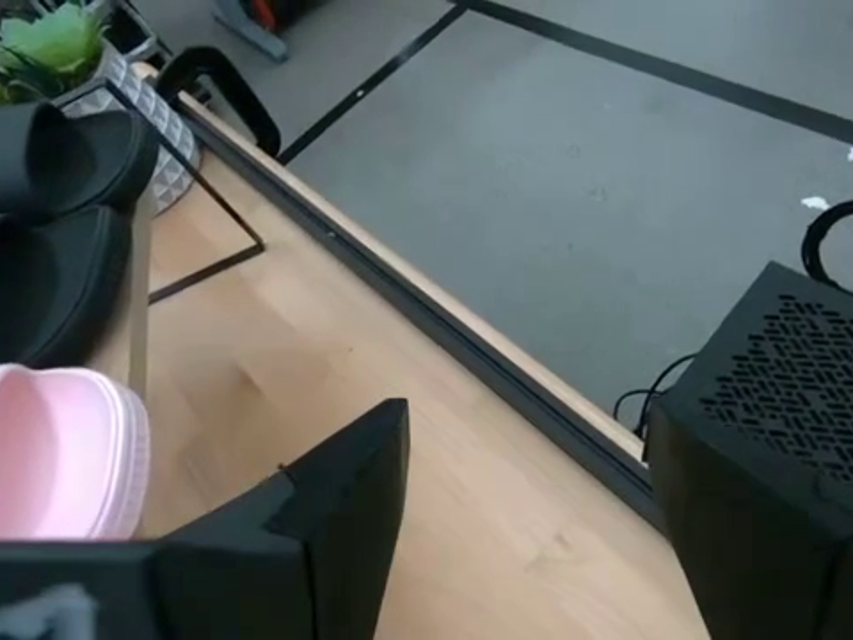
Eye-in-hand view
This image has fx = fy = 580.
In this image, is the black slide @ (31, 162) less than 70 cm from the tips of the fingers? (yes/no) yes
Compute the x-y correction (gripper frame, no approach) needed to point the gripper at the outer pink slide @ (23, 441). left by 17.6 cm, down by 5.9 cm
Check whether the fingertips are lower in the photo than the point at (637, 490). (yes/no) no
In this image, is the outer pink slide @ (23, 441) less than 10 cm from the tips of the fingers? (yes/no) no
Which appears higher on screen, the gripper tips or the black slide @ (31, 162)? the black slide @ (31, 162)
